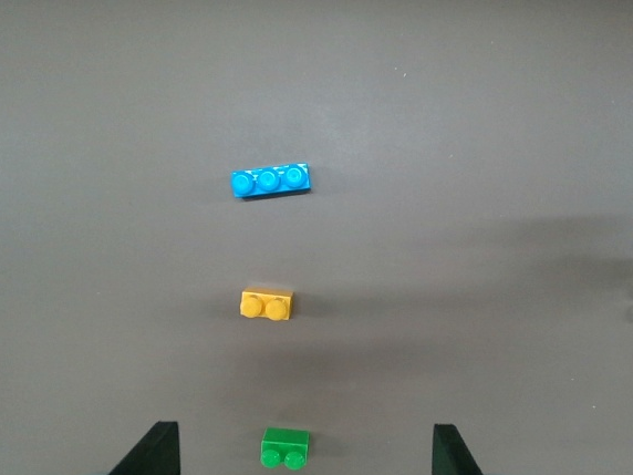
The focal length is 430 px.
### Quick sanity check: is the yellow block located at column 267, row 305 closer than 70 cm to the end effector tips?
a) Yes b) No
a)

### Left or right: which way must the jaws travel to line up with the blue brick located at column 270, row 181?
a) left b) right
a)

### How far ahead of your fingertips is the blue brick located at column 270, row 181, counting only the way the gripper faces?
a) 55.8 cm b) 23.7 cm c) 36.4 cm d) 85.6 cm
c)

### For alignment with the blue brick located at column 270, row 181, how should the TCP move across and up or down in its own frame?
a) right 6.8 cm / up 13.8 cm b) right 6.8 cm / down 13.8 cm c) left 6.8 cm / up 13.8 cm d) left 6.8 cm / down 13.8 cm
c)

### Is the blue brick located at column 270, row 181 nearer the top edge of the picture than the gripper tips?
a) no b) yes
b)

